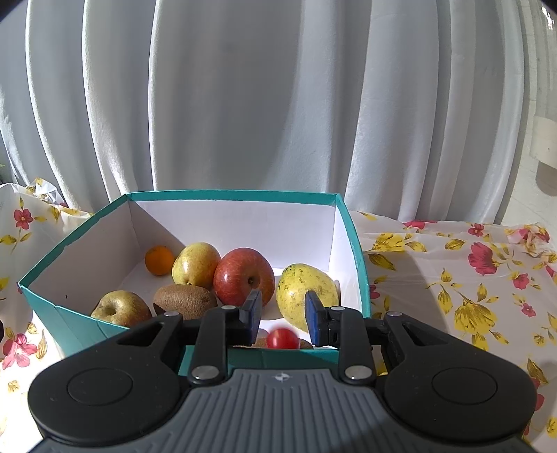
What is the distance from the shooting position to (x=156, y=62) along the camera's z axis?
287 mm

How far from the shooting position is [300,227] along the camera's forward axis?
1.020ft

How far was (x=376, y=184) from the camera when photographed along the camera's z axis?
0.44 metres

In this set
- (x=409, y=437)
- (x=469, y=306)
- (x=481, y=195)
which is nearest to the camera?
(x=409, y=437)

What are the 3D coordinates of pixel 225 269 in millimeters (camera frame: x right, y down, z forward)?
(-57, 35, 259)

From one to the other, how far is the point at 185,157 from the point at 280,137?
0.16 meters

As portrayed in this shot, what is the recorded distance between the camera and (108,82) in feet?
0.97

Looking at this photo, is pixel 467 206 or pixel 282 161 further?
pixel 467 206

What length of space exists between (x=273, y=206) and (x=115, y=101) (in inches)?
12.68

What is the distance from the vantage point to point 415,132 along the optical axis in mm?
379

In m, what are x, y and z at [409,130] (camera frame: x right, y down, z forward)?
(0.217, -0.177, 0.379)

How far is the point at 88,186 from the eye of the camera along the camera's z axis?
0.43 meters

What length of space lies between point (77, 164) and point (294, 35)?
0.48 metres

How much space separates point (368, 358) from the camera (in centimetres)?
6.2

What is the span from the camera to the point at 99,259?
0.869ft

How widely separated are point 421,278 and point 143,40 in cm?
56.1

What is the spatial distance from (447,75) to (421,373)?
486mm

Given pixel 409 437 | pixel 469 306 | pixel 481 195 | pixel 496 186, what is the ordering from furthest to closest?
pixel 481 195
pixel 496 186
pixel 469 306
pixel 409 437

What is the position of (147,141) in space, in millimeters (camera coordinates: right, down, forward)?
(-232, -160, 385)

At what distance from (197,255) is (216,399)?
0.24 meters

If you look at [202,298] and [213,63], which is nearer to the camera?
[202,298]

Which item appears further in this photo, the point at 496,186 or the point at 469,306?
the point at 496,186

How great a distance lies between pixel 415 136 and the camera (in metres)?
0.38
